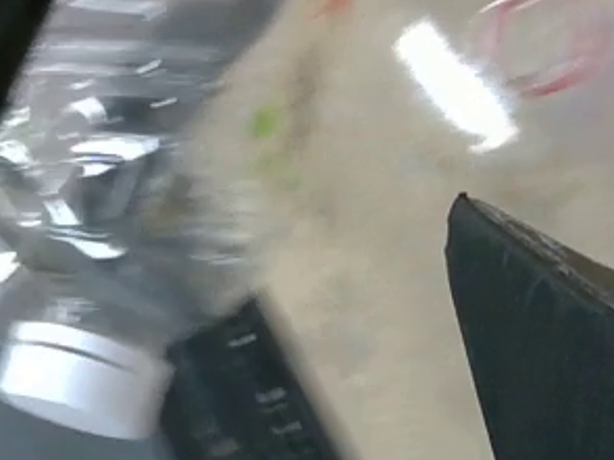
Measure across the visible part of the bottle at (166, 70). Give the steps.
Physical span ≈ 8.4 cm
Endpoints: (46, 25), (312, 125)
Apparent span = √((312 - 46)² + (125 - 25)²) = 284 px
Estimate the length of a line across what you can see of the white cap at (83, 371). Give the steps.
Physical span ≈ 2.4 cm
Endpoints: (67, 424), (96, 333)
Apparent span = √((96 - 67)² + (424 - 333)²) = 96 px
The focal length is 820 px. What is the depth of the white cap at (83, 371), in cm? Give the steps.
Distance = focal length · physical span / apparent span = 820 · 2.4 / 96 = 20.5 cm
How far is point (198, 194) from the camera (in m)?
0.210
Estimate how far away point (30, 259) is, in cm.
22.0
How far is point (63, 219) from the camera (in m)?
0.211
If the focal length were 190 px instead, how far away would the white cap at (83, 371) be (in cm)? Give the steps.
Distance = focal length · physical span / apparent span = 190 · 2.4 / 96 = 4.8 cm
